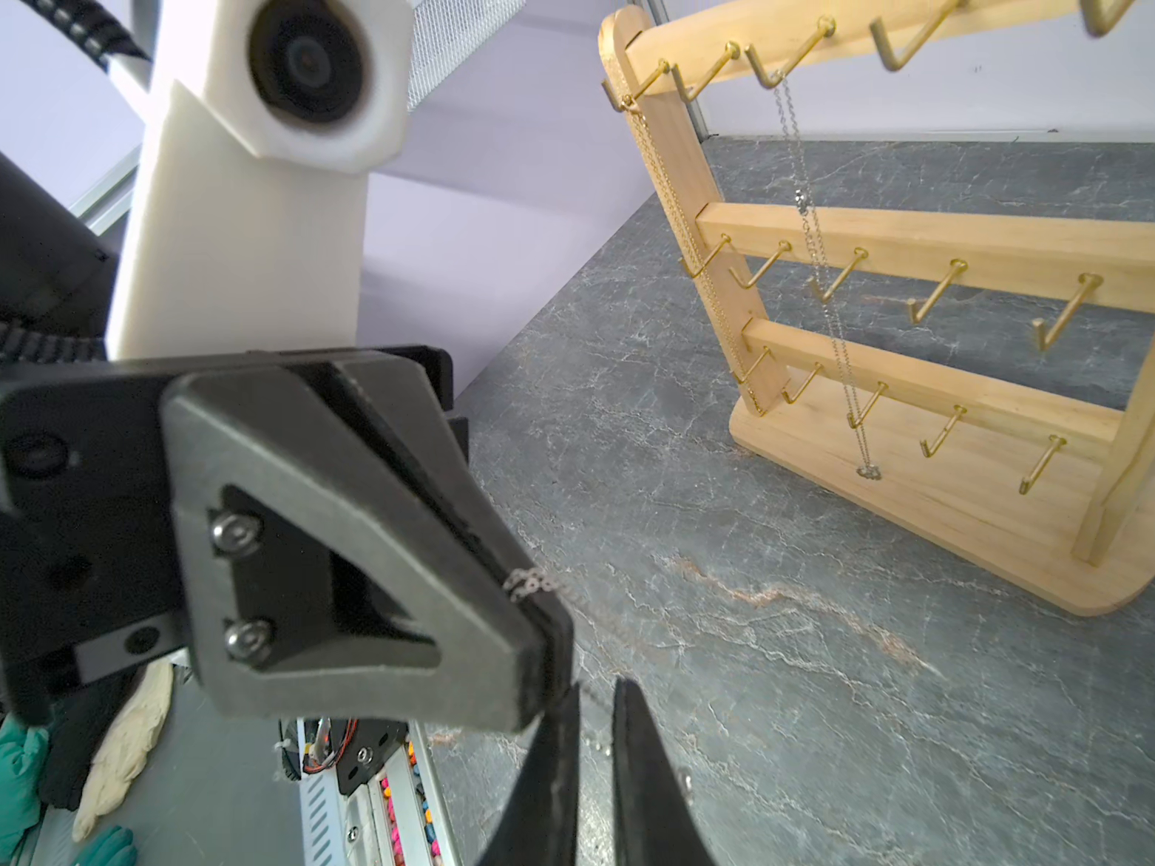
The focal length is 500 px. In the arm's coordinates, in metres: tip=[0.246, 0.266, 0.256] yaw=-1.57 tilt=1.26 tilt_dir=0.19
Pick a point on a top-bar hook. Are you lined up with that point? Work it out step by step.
Top-bar hook: pixel (824, 32)
Where the gripper would land if it went straight down: (592, 714)
Gap right in the picture ≈ 0.099 m
Gap up in the picture ≈ 0.176 m
Picture right, in the arm's axes = (cos(yaw), sin(yaw)) = (cos(-1.57), sin(-1.57)) = (0.001, -1.000)
Picture up, in the arm's axes = (-sin(yaw), cos(yaw)) = (1.000, 0.001)
Move = gap right · picture right + gap up · picture up = 0.099 · (0.001, -1.000) + 0.176 · (1.000, 0.001) = (0.176, -0.099) m
Goal = tip + move = (0.246, 0.266) + (0.176, -0.099) = (0.422, 0.167) m
Length of the move = √(0.176² + (-0.099)²) = 0.202 m
Lined up (within 0.02 m)? 0.202 ≥ 0.02, so no
